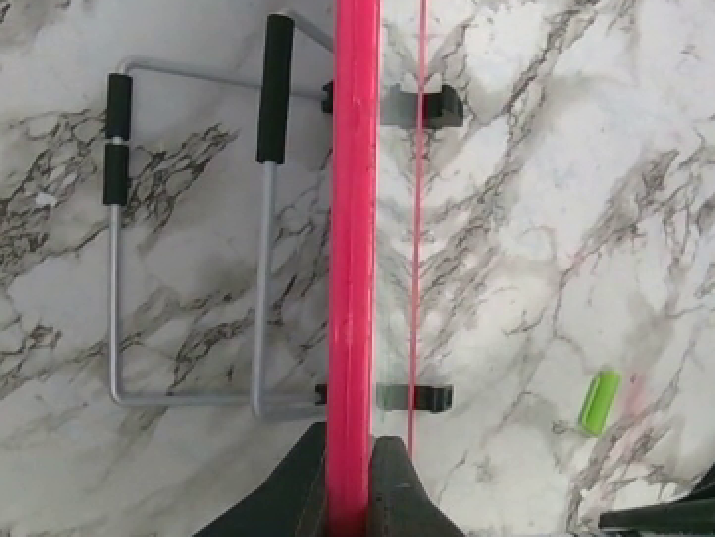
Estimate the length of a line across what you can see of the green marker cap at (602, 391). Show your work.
True span ≈ 4.4 cm
Edge pixels: (588, 433), (610, 369)
Span in the image = √((610 - 588)² + (433 - 369)²) = 68 px
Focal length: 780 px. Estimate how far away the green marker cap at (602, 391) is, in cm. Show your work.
Depth = focal length · true span / span in the image = 780 · 4.4 / 68 = 50.5 cm
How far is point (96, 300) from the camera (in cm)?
34.5
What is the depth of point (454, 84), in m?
0.427
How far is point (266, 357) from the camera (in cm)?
38.8
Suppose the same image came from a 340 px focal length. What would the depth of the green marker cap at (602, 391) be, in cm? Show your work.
Depth = focal length · true span / span in the image = 340 · 4.4 / 68 = 22.0 cm
